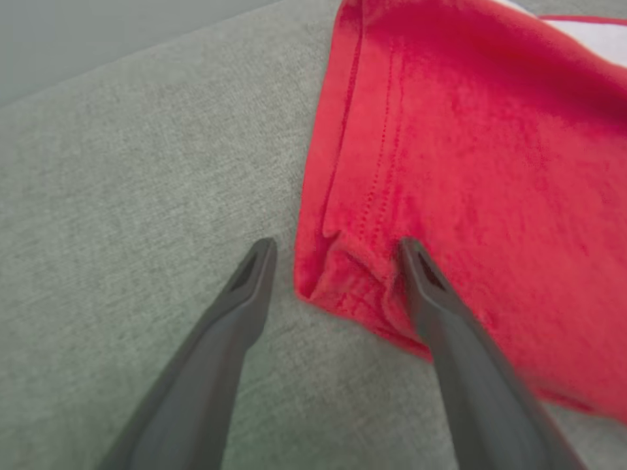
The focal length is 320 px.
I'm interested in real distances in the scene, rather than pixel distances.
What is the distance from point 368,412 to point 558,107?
0.141 metres

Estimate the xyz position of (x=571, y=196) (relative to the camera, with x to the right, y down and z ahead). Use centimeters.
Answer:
(9.6, -1.4, 10.9)

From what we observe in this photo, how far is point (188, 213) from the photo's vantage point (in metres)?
0.122

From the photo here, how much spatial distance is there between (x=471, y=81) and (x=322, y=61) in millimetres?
67

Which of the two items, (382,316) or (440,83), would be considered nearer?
(382,316)

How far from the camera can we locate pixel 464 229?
0.109 meters

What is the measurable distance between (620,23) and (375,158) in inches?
5.75

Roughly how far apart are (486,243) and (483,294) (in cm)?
1.8

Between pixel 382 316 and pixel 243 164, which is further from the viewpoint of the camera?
pixel 243 164

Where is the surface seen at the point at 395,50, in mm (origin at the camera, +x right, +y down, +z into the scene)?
(38, -85, 141)

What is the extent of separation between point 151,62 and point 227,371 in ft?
0.491

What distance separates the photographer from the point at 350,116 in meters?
0.127

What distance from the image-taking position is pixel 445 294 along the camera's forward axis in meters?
0.077

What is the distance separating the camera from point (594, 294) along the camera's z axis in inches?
3.79

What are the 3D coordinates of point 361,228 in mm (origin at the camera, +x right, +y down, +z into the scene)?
(17, -2, 109)

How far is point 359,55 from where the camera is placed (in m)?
0.141

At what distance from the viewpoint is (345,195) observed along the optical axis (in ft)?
0.372

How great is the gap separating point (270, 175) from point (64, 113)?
10.3cm

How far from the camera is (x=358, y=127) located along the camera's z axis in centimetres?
12.4

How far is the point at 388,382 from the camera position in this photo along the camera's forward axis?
9.6cm
